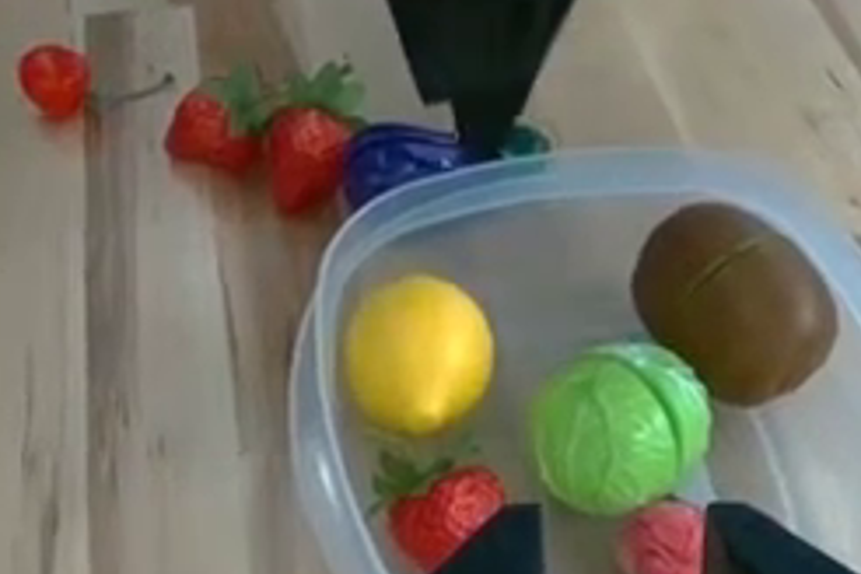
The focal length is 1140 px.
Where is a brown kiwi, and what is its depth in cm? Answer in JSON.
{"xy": [733, 299], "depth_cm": 31.8}
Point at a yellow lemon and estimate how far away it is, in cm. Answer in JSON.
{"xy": [418, 355], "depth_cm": 31.1}
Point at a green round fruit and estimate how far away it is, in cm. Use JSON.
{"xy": [614, 425], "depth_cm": 30.7}
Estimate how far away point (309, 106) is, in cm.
41.1
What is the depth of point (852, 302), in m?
0.393
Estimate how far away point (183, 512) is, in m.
0.327
